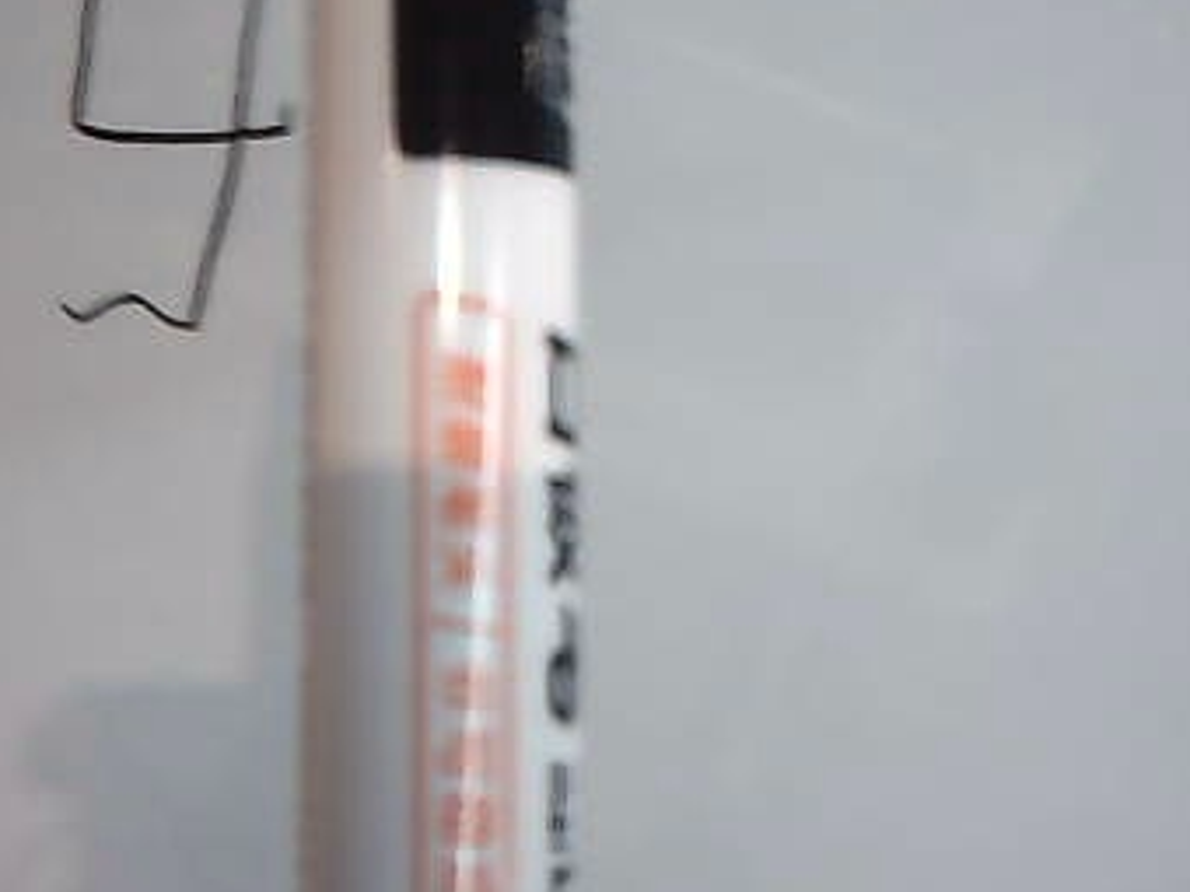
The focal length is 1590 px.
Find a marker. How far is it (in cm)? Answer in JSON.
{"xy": [442, 418], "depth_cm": 8.0}
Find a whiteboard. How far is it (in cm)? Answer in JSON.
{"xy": [1090, 313], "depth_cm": 36.2}
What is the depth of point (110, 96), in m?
0.414
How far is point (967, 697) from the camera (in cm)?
42.0
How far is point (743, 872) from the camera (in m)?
0.472
